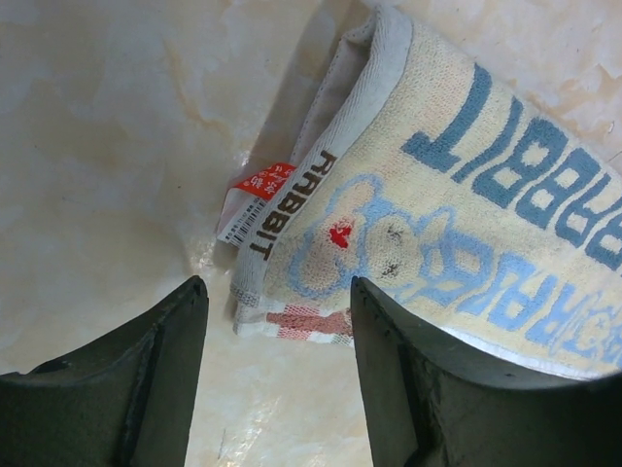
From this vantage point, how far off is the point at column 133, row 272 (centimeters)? 14.3
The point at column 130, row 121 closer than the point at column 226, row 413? Yep
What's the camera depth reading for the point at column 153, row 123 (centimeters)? 12.7
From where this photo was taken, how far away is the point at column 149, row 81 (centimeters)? 12.2
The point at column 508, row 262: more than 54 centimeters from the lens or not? Nope
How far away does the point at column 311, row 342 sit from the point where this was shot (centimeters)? 19.8
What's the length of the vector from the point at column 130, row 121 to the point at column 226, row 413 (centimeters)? 13.7
